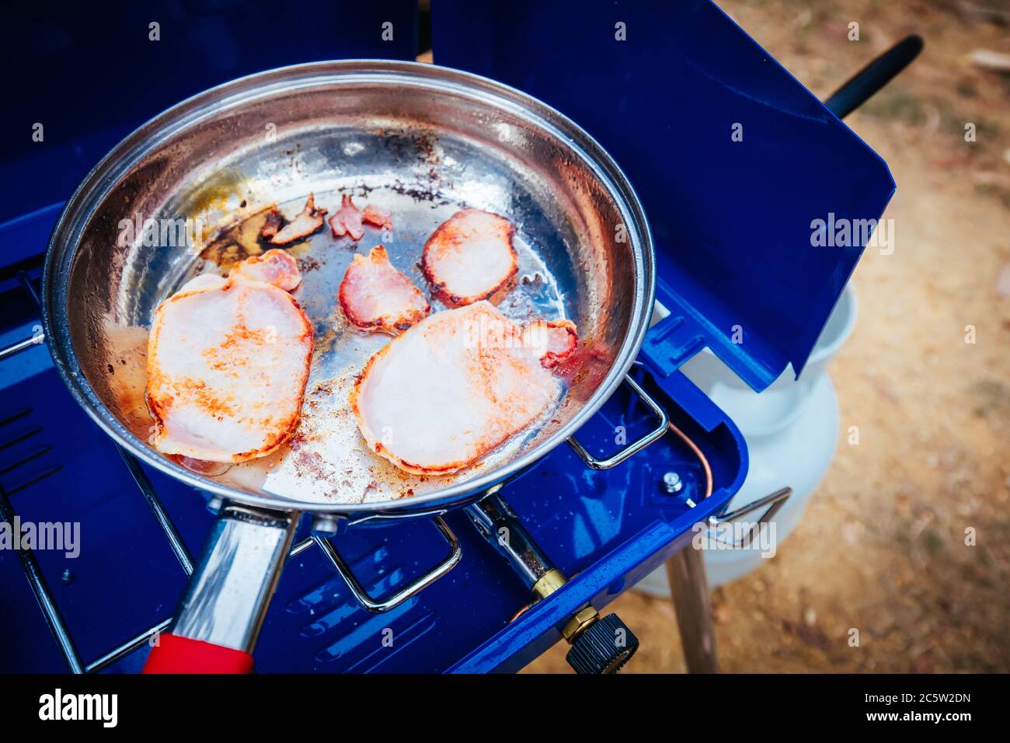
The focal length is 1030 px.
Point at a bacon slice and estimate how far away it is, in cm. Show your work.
Position in the image: (451, 390)
Endpoints: (359, 427), (538, 354)
Apparent size = √((538 − 359)² + (427 − 354)²) = 193 px
Actual size ≈ 9.6 cm
Distance = focal length × actual size / apparent size = 1030 × 9.6 / 193 = 51.2 cm
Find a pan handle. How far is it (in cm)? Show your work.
Position in the image: (226, 594)
Endpoints: (186, 671), (271, 511)
Apparent size = √((271 − 186)² + (671 − 511)²) = 181 px
Actual size ≈ 6.9 cm
Distance = focal length × actual size / apparent size = 1030 × 6.9 / 181 = 39.3 cm
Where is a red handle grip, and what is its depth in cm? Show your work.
Position in the image: (195, 657)
Endpoints: (148, 655), (252, 661)
Apparent size = √((252 − 148)² + (661 − 655)²) = 104 px
Actual size ≈ 3.8 cm
Distance = focal length × actual size / apparent size = 1030 × 3.8 / 104 = 37.6 cm
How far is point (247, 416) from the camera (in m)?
0.493
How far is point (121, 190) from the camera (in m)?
0.534
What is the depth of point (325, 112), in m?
0.594
